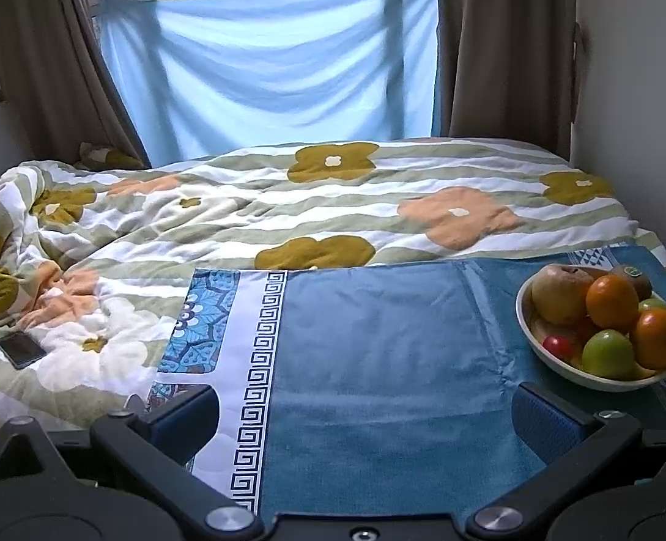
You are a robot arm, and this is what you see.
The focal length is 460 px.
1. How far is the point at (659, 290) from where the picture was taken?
approximately 50.7 cm
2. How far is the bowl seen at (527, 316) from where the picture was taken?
approximately 47.8 cm
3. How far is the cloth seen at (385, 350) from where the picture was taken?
approximately 48.4 cm
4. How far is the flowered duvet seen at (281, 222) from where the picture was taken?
approximately 116.4 cm
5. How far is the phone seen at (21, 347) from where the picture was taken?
approximately 81.2 cm
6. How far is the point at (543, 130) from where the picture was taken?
approximately 163.1 cm
